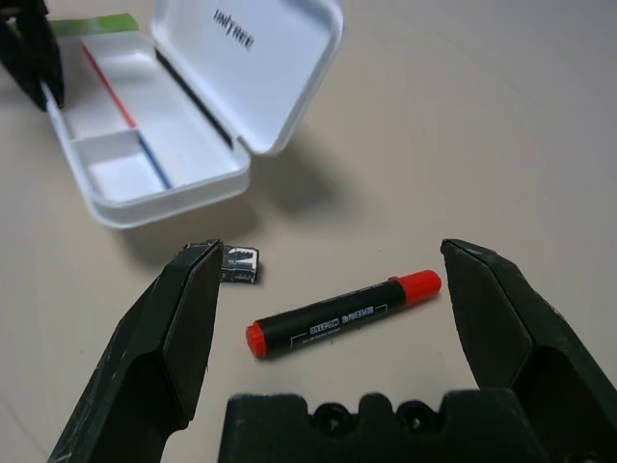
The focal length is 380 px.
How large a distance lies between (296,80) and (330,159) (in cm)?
10.6

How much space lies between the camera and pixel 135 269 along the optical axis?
0.20m

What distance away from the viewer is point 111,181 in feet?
0.73

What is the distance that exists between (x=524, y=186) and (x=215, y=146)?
260 mm

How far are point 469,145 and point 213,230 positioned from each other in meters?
0.25

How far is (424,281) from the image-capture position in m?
0.21

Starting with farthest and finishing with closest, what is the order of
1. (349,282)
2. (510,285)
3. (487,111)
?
(487,111) > (349,282) > (510,285)

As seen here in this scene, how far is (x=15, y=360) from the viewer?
16.6cm

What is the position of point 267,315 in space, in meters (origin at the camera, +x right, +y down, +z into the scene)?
(-0.019, 0.045, 0.201)

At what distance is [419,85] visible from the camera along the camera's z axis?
406 mm

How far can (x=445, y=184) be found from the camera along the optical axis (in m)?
0.30

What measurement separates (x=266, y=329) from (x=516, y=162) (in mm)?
293

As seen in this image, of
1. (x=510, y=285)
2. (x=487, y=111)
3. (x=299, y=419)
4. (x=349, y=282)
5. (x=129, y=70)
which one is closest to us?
(x=299, y=419)

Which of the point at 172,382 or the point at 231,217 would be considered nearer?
the point at 172,382

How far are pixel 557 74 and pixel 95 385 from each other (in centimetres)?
62.6

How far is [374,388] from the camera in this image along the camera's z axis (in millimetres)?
187

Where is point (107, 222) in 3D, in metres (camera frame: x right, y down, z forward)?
(-0.096, -0.004, 0.185)

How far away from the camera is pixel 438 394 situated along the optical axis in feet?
0.63

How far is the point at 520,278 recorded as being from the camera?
91mm

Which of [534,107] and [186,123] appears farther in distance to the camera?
[534,107]

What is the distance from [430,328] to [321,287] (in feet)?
0.22

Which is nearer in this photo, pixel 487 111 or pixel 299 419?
pixel 299 419

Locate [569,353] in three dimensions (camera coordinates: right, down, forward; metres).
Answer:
(0.051, 0.023, 0.071)
